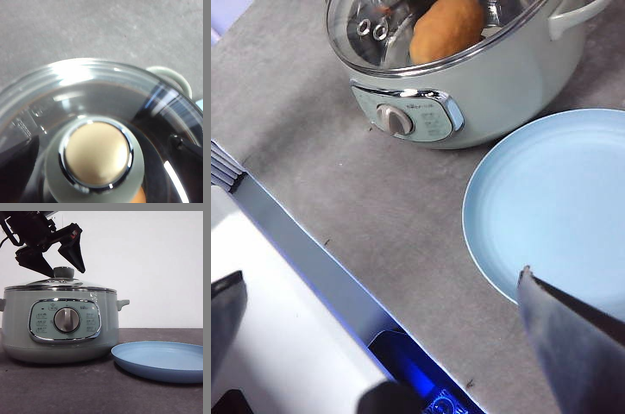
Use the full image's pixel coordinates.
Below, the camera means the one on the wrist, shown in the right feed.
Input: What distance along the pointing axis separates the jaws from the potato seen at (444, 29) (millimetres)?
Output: Still 300 millimetres.
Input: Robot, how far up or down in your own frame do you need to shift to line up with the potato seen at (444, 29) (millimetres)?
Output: Nudge it 95 millimetres up.
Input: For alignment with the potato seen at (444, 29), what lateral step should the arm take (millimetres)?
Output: About 61 millimetres right, I think.
